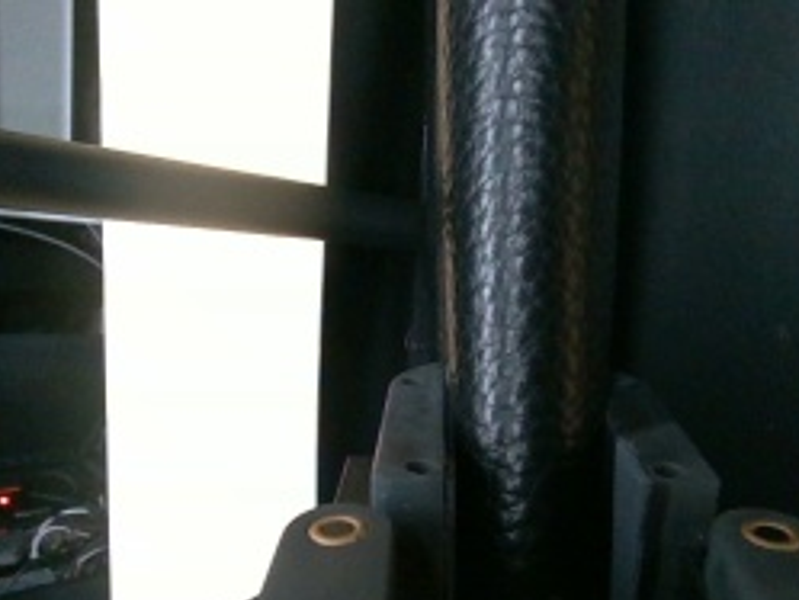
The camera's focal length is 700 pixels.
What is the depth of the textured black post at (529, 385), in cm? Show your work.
Actual span ≈ 2.0 cm
Edge pixels: (450, 385), (608, 385)
Apparent span = 608 − 450 = 158 px
Distance = focal length × actual span / apparent span = 700 × 2.0 / 158 = 8.9 cm
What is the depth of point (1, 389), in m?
1.338
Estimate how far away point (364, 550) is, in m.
0.070
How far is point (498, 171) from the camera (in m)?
0.085
